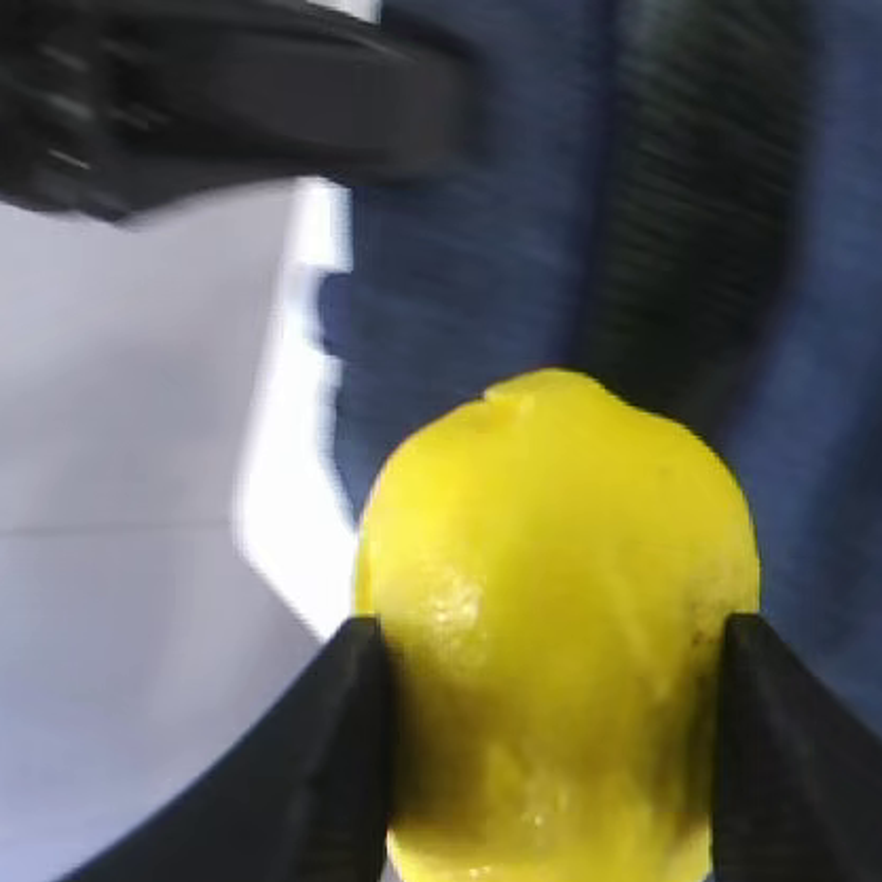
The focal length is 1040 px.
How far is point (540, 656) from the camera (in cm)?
10.4
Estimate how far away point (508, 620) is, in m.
0.104
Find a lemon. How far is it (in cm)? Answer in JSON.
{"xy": [557, 559], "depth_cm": 10.5}
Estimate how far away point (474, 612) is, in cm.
10.5
